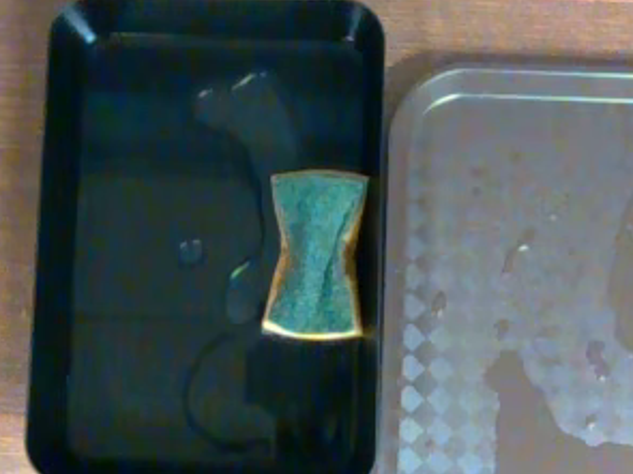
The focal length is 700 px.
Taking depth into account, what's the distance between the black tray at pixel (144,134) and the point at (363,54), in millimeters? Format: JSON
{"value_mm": 140}
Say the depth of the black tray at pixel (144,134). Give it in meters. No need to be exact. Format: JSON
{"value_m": 0.42}
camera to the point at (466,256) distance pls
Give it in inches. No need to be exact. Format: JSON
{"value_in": 16}
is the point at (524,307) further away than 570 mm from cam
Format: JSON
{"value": false}
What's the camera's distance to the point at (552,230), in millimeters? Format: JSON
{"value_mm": 416}
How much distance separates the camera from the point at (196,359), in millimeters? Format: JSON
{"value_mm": 406}
